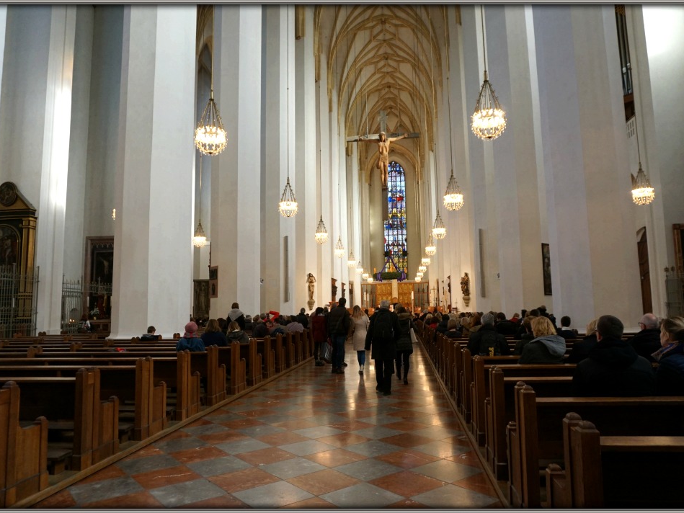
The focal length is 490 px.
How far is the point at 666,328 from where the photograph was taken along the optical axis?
2808mm

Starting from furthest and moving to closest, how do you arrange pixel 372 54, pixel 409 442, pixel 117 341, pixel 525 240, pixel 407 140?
pixel 407 140 > pixel 372 54 > pixel 525 240 > pixel 117 341 > pixel 409 442

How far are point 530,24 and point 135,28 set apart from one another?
334 inches

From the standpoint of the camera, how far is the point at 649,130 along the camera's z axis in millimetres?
12814

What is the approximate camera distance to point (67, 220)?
16422 mm

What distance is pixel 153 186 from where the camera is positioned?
7.70 meters

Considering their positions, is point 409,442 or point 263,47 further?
point 263,47

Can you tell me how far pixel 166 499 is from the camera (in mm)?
2820

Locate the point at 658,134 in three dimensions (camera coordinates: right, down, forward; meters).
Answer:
(8.15, -3.15, 12.45)

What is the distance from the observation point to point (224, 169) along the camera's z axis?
463 inches

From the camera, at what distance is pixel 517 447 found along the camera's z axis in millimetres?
2562

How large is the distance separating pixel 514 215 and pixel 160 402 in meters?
8.60

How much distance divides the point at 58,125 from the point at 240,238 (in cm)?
654

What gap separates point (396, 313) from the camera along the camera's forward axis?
26.8 feet

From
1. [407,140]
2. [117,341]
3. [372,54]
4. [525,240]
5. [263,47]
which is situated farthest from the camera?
[407,140]

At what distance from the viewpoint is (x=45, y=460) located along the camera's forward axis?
2.96 m

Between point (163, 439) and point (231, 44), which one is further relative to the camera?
point (231, 44)

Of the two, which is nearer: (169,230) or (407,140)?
(169,230)

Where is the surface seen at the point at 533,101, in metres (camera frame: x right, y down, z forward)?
(4.37, -3.53, 11.10)

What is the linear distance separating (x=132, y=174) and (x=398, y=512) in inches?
268

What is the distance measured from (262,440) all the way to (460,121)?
642 inches

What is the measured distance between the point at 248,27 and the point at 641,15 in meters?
10.3

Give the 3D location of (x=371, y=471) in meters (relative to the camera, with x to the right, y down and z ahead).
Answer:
(0.20, 1.44, 3.26)
